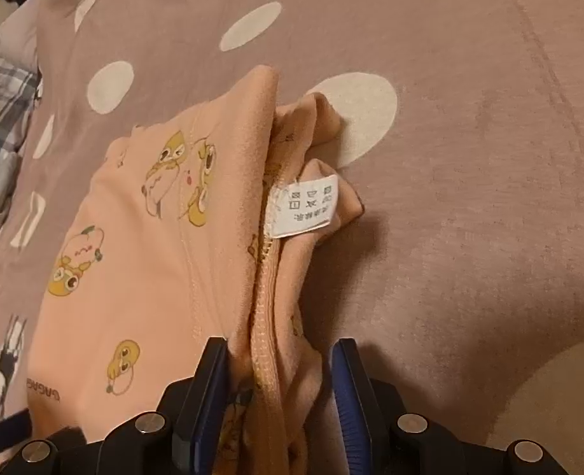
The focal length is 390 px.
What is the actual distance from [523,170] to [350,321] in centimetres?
8.8

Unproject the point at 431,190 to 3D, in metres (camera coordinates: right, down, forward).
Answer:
(0.056, -0.019, 0.150)

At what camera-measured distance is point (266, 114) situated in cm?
13.9

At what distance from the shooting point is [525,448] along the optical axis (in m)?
0.07

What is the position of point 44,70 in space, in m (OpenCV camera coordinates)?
(-0.420, -0.291, 0.531)

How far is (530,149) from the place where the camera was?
0.436ft

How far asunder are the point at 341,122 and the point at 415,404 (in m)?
0.14

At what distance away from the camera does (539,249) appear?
11.3cm

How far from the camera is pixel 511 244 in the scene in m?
0.12

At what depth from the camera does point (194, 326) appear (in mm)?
141

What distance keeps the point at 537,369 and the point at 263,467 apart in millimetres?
89

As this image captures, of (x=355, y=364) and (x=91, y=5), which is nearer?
(x=355, y=364)

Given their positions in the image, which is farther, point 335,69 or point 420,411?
point 335,69

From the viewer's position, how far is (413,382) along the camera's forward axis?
4.54 inches

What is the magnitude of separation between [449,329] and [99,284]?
0.555 ft

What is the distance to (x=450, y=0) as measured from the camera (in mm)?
204

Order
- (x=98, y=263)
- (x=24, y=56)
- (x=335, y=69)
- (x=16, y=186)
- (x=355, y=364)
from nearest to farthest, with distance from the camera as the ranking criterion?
(x=355, y=364)
(x=98, y=263)
(x=335, y=69)
(x=16, y=186)
(x=24, y=56)

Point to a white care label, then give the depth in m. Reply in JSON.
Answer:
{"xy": [305, 202], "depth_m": 0.125}
